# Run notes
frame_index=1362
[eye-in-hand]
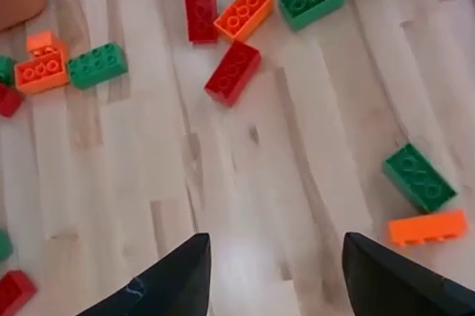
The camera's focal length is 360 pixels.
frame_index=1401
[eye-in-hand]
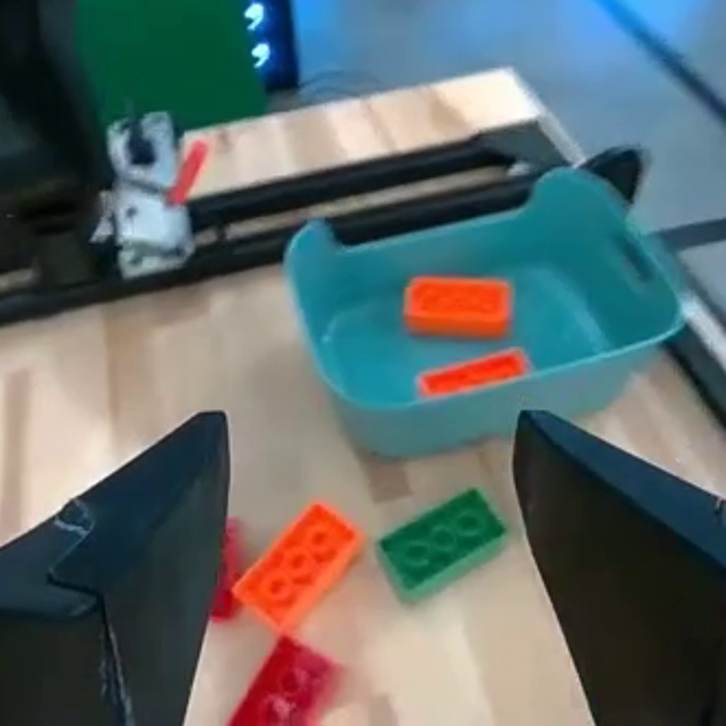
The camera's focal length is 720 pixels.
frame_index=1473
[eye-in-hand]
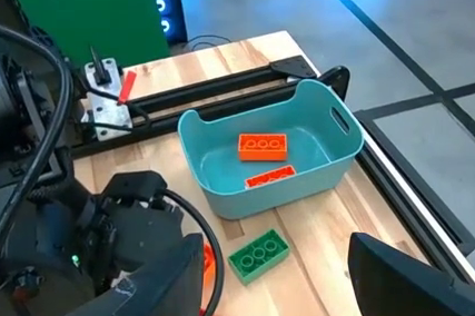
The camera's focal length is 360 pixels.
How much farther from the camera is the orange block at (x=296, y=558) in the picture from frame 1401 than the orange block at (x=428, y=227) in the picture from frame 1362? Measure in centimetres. 5.6 centimetres.
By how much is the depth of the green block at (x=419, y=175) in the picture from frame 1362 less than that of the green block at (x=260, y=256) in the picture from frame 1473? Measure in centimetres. 7.9 centimetres.
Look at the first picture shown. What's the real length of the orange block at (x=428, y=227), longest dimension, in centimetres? 6.7 centimetres.
